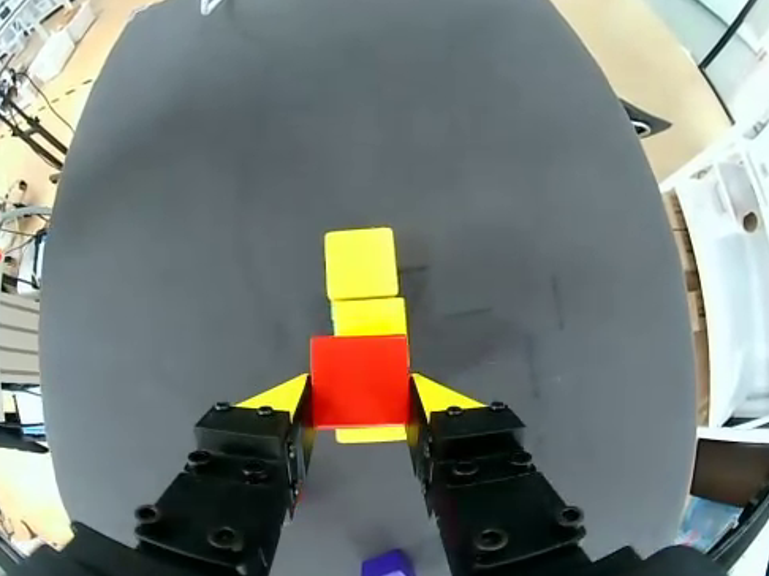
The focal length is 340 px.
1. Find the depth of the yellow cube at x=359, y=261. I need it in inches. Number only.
5.6
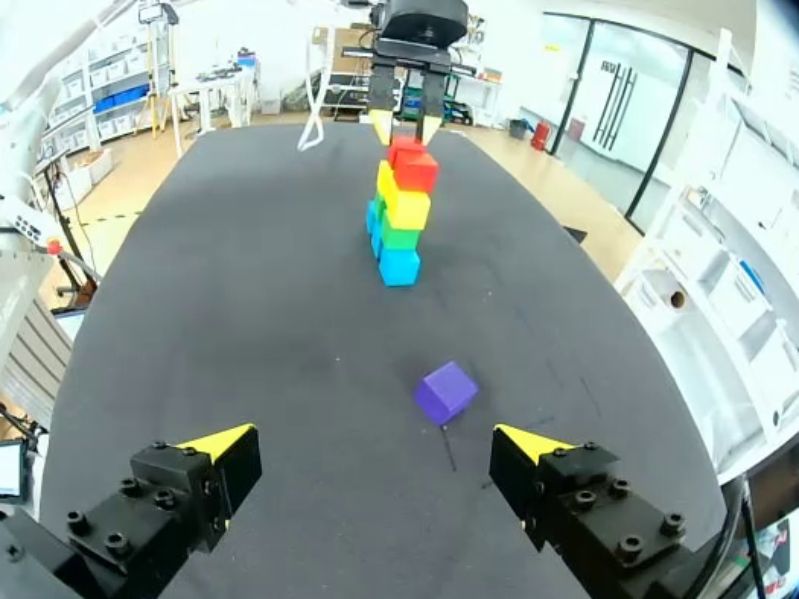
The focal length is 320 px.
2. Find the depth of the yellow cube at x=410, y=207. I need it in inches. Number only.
10.5
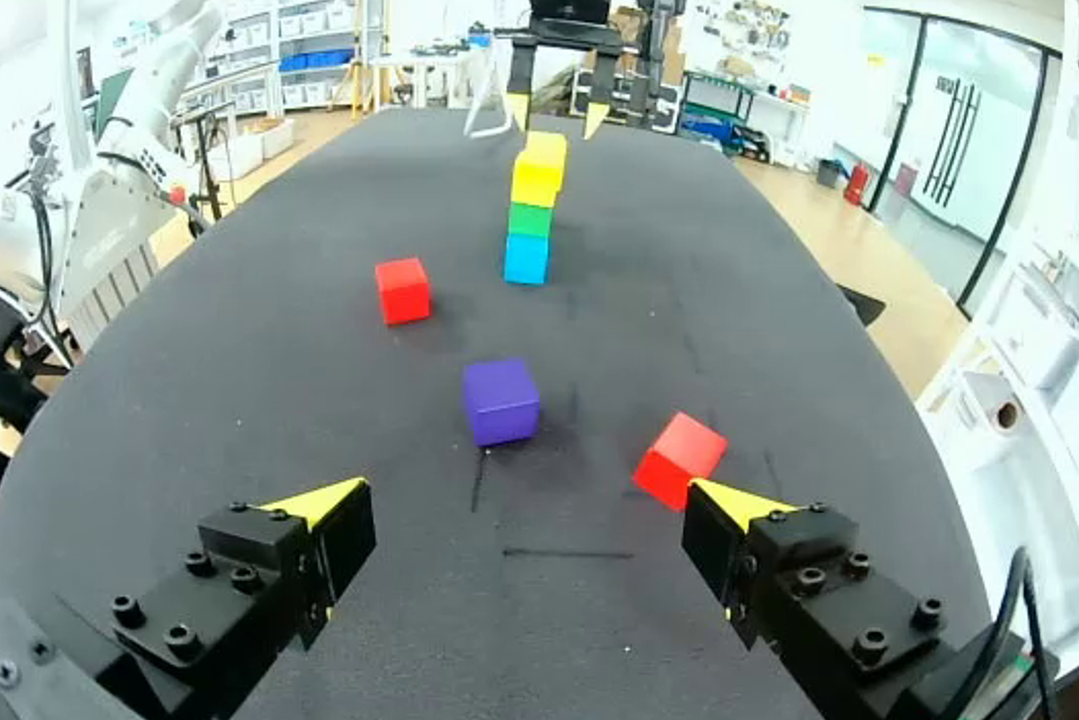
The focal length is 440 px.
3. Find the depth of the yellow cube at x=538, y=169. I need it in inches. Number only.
10.9
